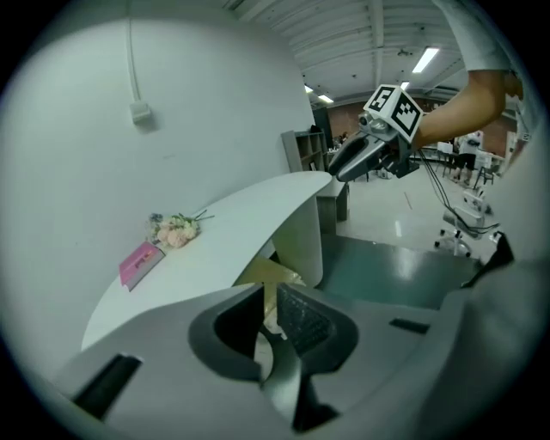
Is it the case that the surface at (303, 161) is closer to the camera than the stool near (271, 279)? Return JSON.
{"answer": false}

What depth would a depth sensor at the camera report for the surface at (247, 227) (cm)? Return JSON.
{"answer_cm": 33.9}

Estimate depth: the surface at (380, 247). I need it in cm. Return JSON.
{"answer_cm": 93.9}

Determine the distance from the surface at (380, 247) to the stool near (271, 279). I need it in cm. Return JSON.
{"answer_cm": 100.6}

